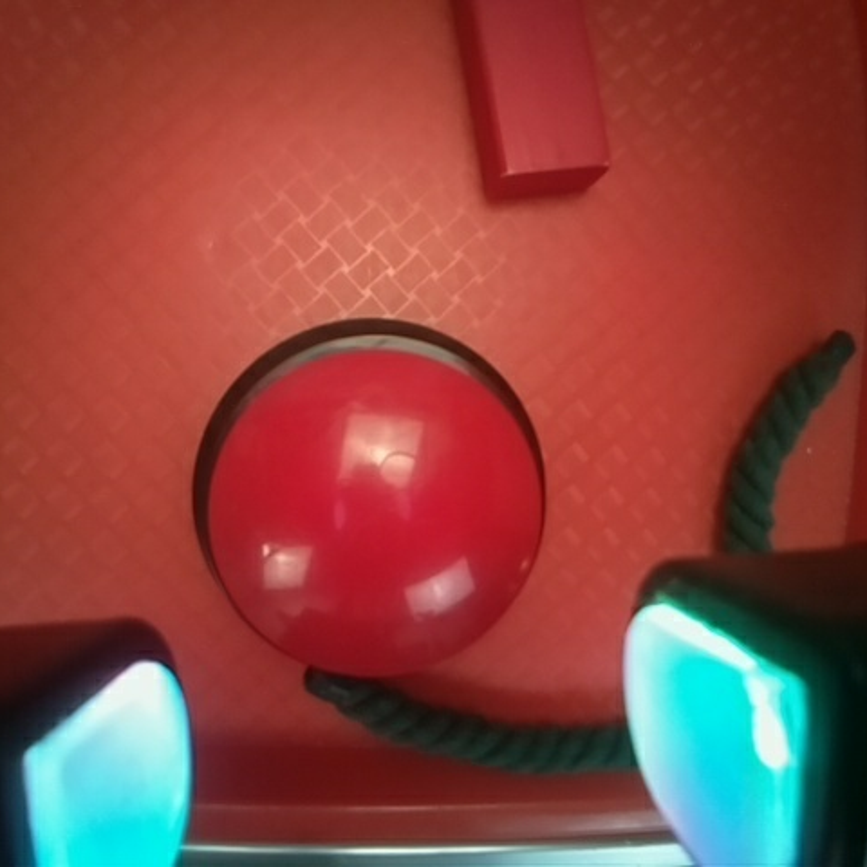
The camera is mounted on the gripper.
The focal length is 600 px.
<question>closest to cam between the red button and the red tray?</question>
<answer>The red button is nearer.</answer>
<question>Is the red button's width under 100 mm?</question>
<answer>Yep</answer>
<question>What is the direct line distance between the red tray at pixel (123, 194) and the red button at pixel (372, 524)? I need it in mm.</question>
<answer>Roughly 102 mm.</answer>
